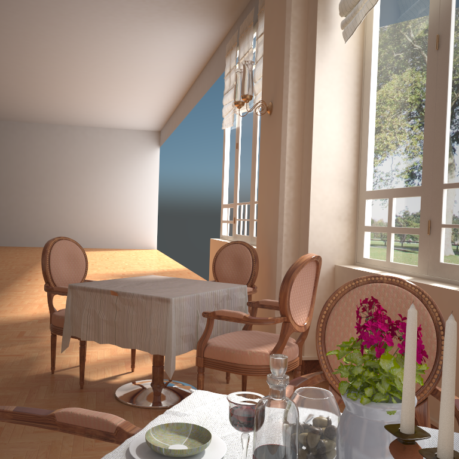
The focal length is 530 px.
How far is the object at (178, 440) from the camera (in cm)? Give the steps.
Opposite edges: (145, 438), (211, 438)
Real size ≈ 11.6 cm
Size in pixels = 211 - 145 = 66 px
Distance = focal length · real size / size in pixels = 530 · 11.6 / 66 = 93.2 cm
